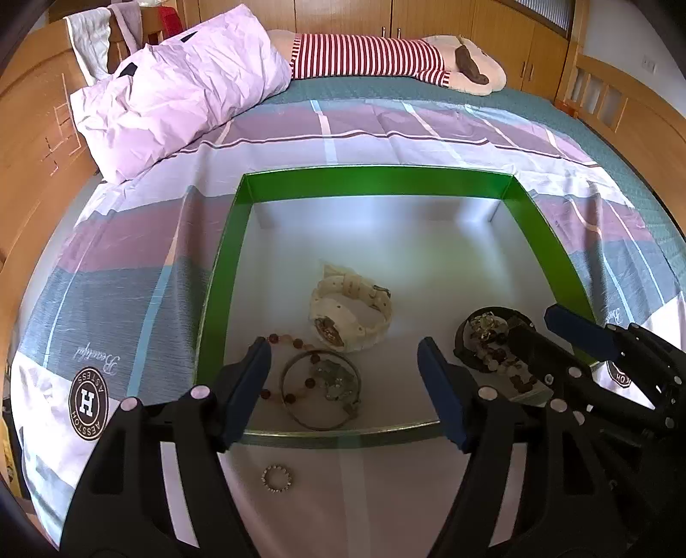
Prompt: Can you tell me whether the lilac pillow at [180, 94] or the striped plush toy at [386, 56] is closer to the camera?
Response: the lilac pillow

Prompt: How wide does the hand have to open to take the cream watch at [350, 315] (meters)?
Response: roughly 0.060 meters

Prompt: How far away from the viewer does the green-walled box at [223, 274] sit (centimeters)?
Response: roughly 17.0 centimeters

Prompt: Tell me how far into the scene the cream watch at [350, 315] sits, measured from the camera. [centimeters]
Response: roughly 17.5 centimeters

